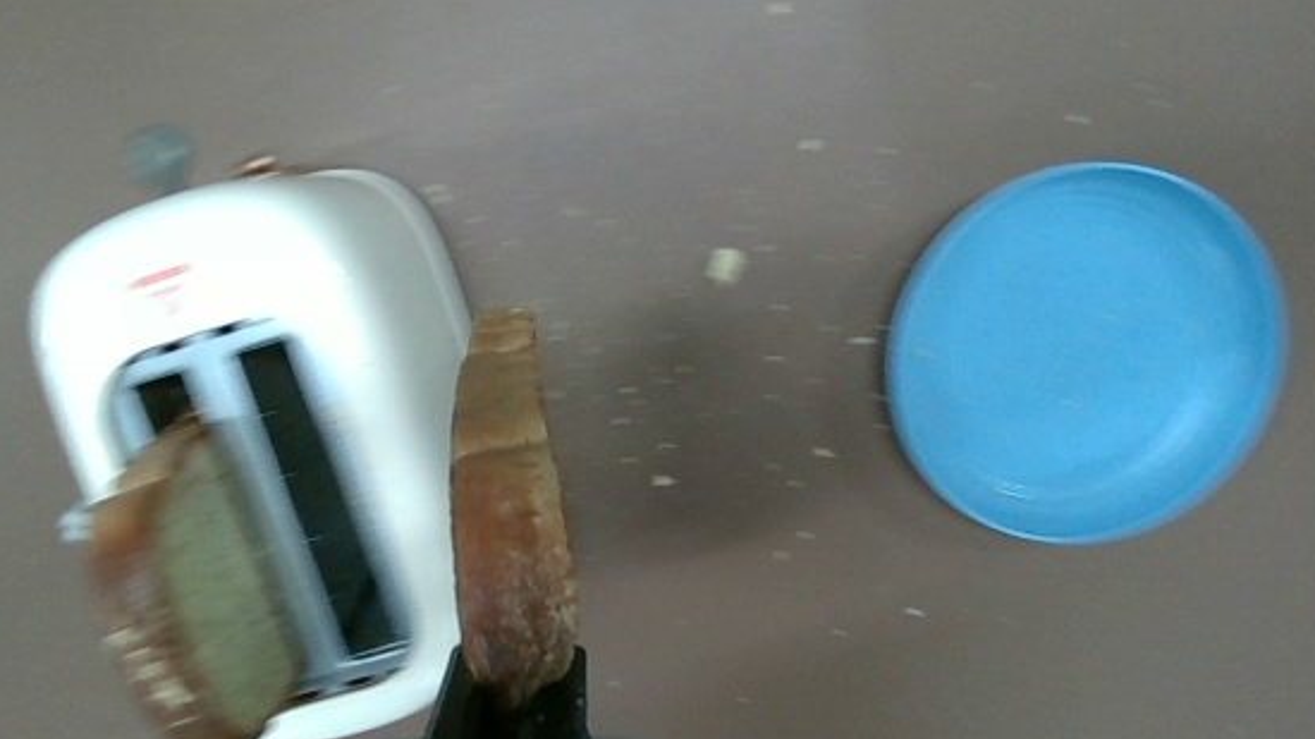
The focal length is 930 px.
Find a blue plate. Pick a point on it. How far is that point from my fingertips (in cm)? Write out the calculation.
Where the fingertips would meet: at (516, 698), depth ≈ 16.4 cm
Blue plate: at (1089, 347), depth ≈ 48.9 cm
Ahead = object depth − fingertip depth = 48.9 − 16.4 = 32.5 cm
Right of the fingertips ≈ 28.4 cm
Down from the fingertips ≈ -6.2 cm
Distance = √(ahead² + right² + down²) = √(32.5² + 28.4² + (-6.2)²) = 43.6 cm
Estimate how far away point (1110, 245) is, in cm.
47.7
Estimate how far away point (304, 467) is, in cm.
36.3
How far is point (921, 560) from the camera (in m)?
0.518
